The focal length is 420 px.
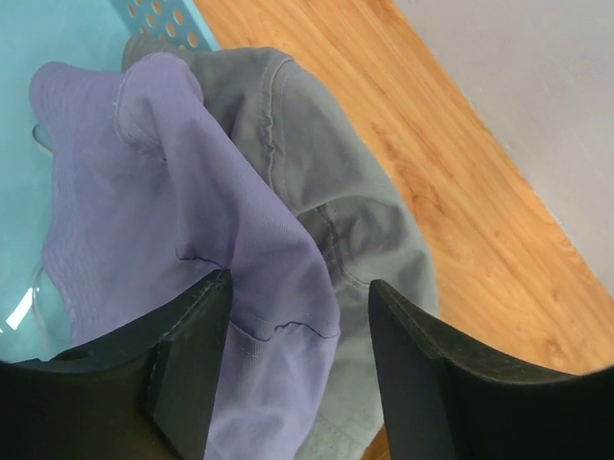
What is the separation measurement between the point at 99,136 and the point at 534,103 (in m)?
0.45

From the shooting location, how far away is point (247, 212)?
13.7 cm

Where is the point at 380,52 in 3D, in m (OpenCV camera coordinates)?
(0.075, -0.182, 0.425)

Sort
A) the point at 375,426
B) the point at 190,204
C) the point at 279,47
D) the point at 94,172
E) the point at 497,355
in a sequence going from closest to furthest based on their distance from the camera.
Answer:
1. the point at 497,355
2. the point at 190,204
3. the point at 94,172
4. the point at 375,426
5. the point at 279,47

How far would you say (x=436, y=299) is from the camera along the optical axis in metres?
0.20

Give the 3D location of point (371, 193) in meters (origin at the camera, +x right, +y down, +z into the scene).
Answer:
(0.029, -0.017, 0.188)

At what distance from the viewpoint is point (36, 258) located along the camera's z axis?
0.835ft

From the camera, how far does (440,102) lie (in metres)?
0.47

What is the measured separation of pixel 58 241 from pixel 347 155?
6.25 inches

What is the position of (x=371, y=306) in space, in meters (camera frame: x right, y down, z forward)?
(0.022, 0.026, 0.141)

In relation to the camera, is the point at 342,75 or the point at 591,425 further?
the point at 342,75

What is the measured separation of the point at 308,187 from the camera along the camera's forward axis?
0.662 ft

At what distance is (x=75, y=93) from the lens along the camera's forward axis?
0.630 ft

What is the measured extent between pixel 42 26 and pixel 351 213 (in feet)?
0.79

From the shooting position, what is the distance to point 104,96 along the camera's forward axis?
7.07 inches

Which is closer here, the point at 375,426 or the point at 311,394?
the point at 311,394

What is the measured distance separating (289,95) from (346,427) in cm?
17.2

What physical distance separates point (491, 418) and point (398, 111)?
1.354 ft

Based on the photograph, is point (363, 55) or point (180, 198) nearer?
point (180, 198)

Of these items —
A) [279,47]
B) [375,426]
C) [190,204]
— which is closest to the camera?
[190,204]

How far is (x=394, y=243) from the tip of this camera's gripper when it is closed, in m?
0.06

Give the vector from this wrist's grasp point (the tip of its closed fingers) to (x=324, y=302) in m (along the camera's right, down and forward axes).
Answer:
(0.009, 0.006, 0.002)

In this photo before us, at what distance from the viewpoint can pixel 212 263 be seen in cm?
14.9

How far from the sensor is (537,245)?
55.2cm

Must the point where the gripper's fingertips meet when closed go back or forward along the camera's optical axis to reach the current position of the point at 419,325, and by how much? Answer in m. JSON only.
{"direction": "back", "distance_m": 0.052}

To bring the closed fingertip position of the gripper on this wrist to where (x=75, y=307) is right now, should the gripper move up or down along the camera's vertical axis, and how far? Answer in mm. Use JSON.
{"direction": "down", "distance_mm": 22}

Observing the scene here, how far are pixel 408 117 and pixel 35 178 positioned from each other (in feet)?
1.13
